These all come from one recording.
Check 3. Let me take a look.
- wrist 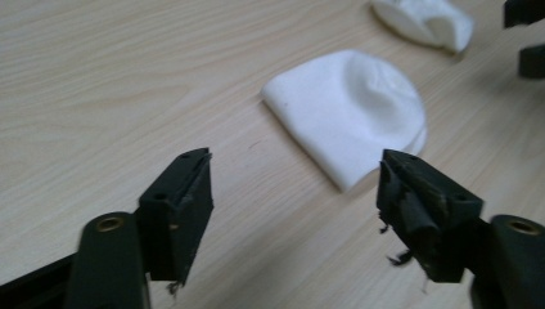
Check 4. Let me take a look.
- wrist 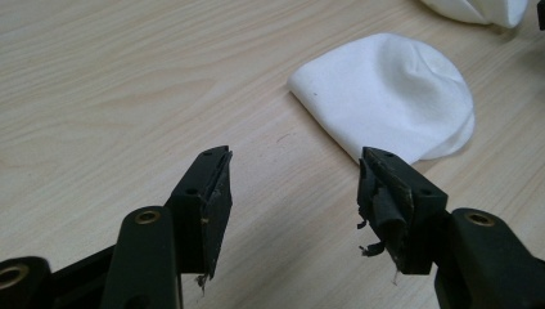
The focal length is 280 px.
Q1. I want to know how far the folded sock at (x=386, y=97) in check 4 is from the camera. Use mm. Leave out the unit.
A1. 160

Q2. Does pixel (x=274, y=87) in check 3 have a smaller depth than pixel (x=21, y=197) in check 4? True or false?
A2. False

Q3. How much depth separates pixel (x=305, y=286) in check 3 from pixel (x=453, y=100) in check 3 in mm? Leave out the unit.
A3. 89

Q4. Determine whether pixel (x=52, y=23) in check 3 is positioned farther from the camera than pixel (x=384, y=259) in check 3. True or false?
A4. True

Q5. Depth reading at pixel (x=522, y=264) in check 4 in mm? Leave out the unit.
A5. 55

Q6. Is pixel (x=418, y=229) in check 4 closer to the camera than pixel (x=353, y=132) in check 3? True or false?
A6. True

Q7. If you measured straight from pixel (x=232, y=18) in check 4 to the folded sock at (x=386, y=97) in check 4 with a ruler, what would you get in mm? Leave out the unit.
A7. 127

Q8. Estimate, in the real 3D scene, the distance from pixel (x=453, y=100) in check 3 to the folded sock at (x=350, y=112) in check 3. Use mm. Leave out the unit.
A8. 103

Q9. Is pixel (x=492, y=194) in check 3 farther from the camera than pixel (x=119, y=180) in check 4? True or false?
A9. True

